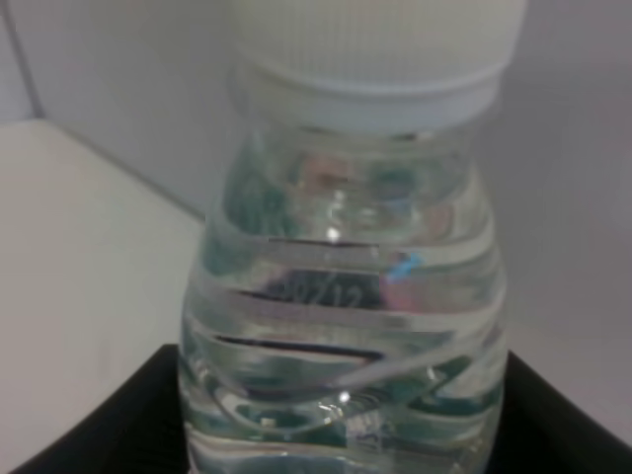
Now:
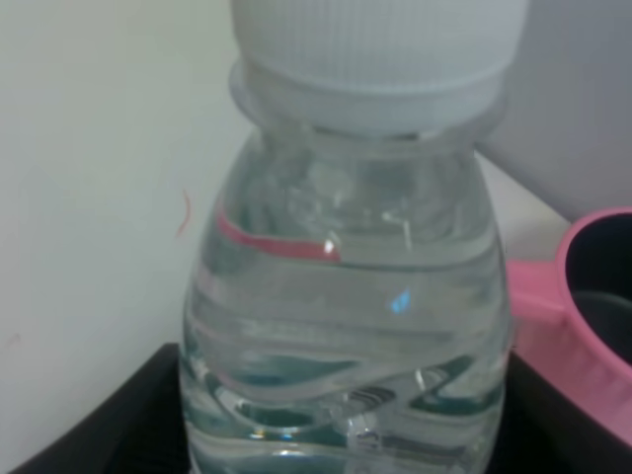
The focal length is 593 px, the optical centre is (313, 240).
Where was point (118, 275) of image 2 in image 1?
[68, 409]
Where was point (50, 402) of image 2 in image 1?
out of view
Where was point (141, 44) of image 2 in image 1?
[71, 241]
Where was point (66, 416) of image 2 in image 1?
out of view
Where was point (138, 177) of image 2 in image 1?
[76, 340]
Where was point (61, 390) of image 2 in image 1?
out of view
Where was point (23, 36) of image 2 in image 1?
out of view
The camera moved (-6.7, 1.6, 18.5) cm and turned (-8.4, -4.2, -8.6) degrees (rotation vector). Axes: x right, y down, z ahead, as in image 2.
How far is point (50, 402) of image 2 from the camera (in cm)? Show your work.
Match in image 1: out of view, so can't triangulate
Estimated depth: about 23.8 cm
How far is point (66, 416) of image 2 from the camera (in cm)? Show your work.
Match in image 1: out of view, so can't triangulate
Estimated depth: about 23.5 cm
